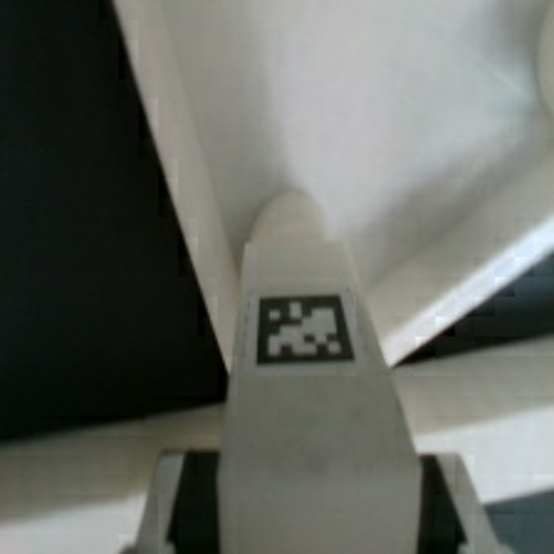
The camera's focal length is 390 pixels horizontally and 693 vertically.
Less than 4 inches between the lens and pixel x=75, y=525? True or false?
False.
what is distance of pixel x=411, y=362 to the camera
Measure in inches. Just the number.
6.4
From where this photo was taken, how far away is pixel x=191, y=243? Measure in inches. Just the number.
4.7
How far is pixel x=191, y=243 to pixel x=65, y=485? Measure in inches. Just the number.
2.9
